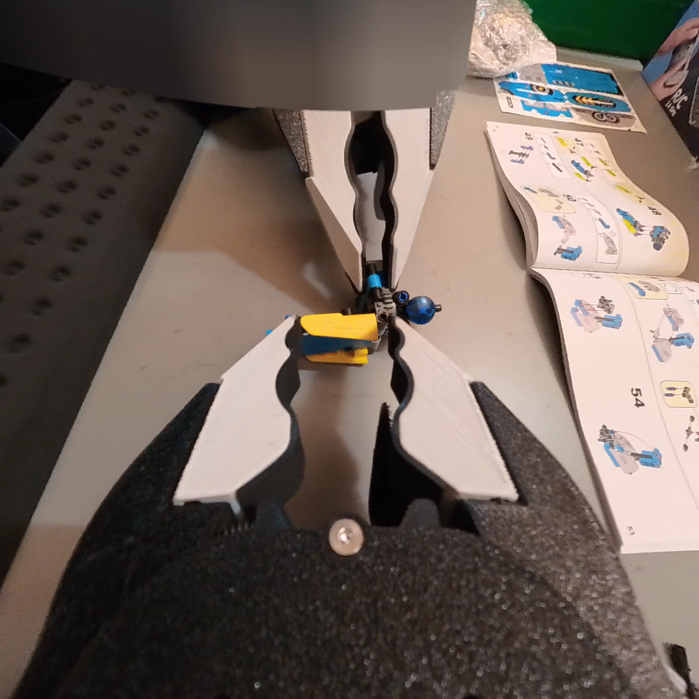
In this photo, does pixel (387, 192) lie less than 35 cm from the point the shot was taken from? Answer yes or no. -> Yes
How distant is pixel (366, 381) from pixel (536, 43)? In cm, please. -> 39.4 cm
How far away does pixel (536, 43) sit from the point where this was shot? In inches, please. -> 11.7 in
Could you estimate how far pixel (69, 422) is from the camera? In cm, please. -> 15.1 cm
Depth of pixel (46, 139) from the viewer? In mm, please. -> 200 mm
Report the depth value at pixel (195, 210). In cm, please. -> 21.7 cm
